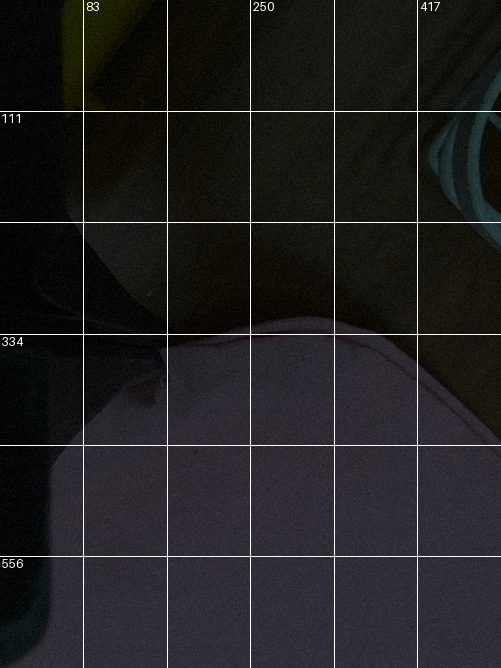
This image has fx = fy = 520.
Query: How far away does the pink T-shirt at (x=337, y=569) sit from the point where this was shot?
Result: roughly 26.8 centimetres
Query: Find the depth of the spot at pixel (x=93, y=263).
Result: roughly 9.2 centimetres
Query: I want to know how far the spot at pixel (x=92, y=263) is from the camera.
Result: roughly 9.1 centimetres
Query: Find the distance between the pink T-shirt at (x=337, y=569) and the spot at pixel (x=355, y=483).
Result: roughly 5.6 centimetres
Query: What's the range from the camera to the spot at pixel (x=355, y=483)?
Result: roughly 25.0 centimetres
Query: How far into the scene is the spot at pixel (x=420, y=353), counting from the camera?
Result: roughly 22.8 centimetres
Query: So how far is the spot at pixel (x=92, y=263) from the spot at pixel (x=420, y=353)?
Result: roughly 17.2 centimetres
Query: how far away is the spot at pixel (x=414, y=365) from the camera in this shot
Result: roughly 22.9 centimetres
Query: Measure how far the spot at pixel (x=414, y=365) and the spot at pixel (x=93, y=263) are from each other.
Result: roughly 17.2 centimetres
